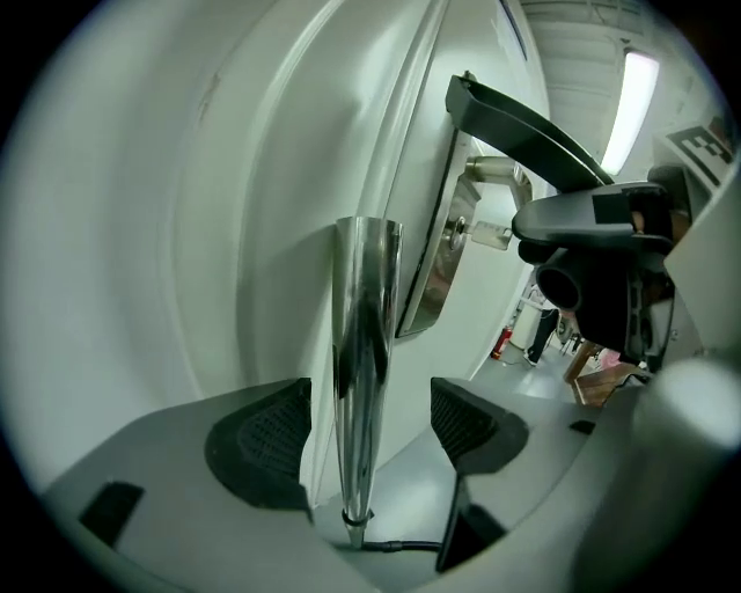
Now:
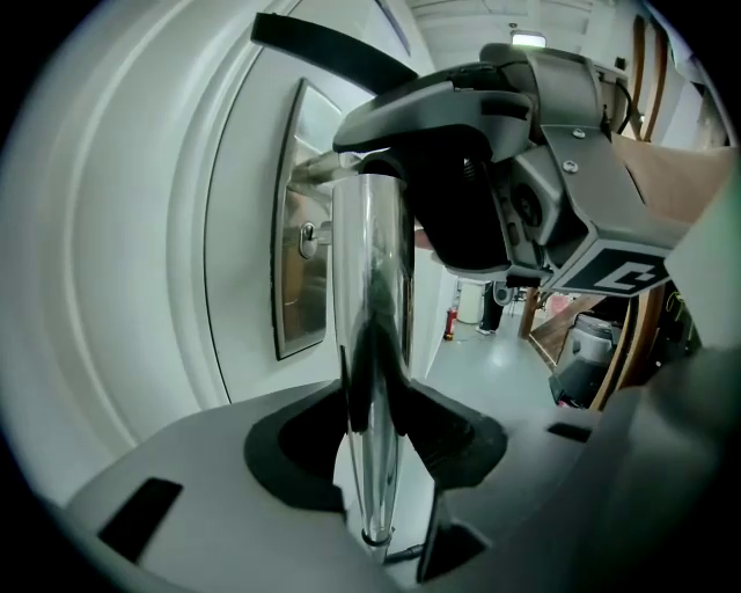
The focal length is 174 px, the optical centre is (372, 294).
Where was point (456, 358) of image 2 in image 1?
[496, 379]
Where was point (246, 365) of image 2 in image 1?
hidden
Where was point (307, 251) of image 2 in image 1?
[452, 247]
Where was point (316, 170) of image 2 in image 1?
[479, 170]
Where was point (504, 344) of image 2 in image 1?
[547, 380]
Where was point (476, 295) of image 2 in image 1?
[531, 319]
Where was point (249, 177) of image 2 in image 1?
[428, 161]
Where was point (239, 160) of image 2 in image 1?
[423, 140]
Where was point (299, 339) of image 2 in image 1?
[417, 326]
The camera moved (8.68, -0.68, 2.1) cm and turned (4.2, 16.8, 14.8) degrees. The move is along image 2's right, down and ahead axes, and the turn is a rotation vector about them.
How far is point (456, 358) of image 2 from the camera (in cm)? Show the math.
Match in image 1: (496, 379)
Lens distortion: too large to triangulate
Depth: about 195.7 cm
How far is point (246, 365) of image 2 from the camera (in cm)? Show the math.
Match in image 1: hidden, so can't triangulate
Depth: about 14.3 cm
